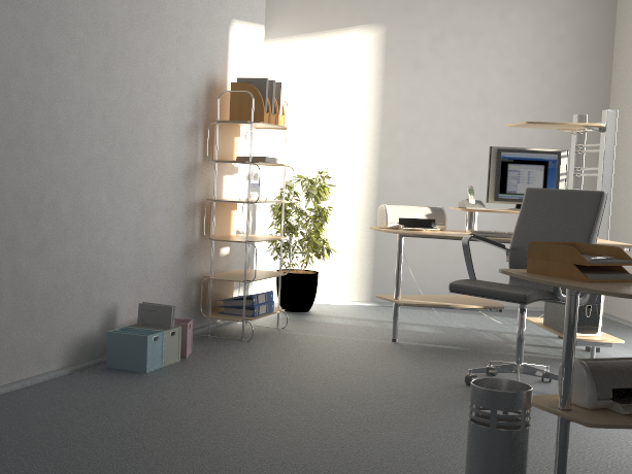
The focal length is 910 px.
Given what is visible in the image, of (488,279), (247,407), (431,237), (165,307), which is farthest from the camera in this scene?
(488,279)

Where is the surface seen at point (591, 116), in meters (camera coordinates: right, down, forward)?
(2.33, -1.02, 7.85)

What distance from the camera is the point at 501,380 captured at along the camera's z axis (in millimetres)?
3263

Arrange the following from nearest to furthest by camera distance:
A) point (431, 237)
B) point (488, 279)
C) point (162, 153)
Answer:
point (162, 153), point (431, 237), point (488, 279)

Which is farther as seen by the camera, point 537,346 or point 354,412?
point 537,346

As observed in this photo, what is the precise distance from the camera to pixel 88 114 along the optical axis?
464cm

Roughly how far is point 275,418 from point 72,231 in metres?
1.48

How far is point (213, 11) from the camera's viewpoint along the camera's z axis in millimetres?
5893

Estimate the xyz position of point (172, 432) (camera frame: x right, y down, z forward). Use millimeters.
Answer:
(-577, 786, 3649)

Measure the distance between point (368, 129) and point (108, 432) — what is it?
4.54m

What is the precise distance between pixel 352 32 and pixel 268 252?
194 cm

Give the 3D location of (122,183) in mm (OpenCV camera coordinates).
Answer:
(-1066, -292, 4992)

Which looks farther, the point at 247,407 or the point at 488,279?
the point at 488,279

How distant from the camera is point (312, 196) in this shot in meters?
6.99

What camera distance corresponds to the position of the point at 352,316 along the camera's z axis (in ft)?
23.0

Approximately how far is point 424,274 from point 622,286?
4693mm

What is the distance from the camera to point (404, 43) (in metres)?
7.61

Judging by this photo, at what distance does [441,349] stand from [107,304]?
214 cm

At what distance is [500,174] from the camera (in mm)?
6132

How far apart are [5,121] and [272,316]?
315 cm

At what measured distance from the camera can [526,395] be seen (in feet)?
10.1

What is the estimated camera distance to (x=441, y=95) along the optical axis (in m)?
7.68
